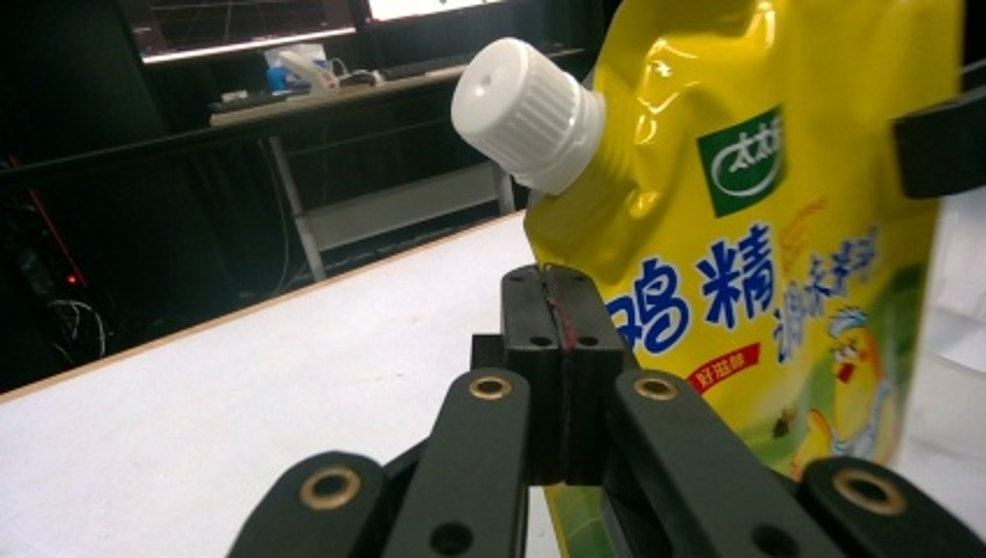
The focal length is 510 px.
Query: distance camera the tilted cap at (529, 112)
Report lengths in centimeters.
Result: 9.5cm
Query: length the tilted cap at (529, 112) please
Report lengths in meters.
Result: 0.033m
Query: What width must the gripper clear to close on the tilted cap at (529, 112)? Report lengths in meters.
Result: 0.021m
